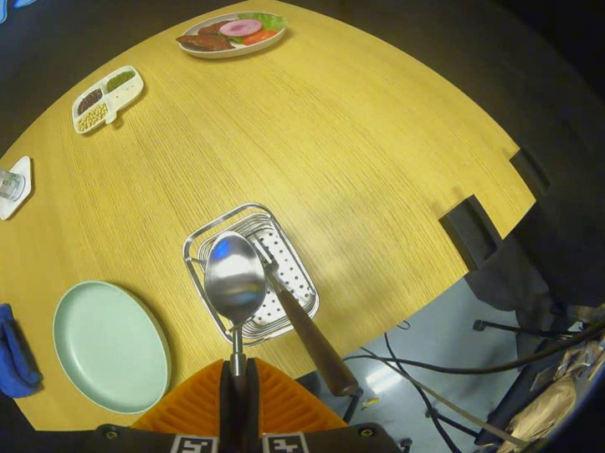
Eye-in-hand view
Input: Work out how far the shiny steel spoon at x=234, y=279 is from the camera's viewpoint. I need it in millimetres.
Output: The shiny steel spoon at x=234, y=279 sits about 129 millimetres away.
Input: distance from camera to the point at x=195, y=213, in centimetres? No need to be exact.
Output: The point at x=195, y=213 sits about 29 centimetres away.
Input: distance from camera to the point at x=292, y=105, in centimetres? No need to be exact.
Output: Roughly 33 centimetres from the viewpoint.
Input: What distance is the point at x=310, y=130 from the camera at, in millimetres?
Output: Approximately 314 millimetres.
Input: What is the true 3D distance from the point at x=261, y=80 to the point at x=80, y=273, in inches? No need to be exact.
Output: Around 16 inches.
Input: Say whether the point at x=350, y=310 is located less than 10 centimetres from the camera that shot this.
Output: no
